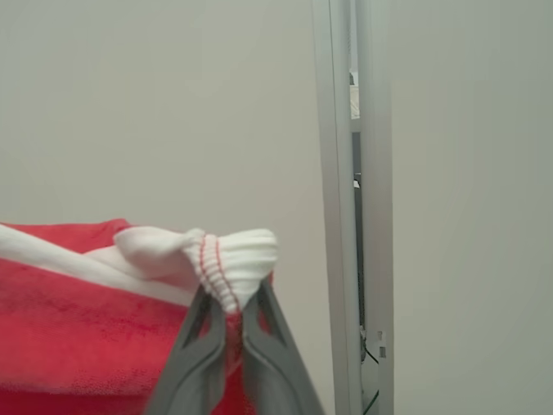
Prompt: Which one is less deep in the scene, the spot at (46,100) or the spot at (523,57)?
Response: The spot at (523,57)

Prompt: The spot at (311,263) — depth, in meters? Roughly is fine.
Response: Approximately 0.51 meters

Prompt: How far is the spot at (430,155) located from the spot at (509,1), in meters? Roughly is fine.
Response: Approximately 0.16 meters

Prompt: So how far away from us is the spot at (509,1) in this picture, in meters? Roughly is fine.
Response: Approximately 0.44 meters

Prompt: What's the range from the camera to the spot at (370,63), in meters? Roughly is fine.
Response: Approximately 0.48 meters

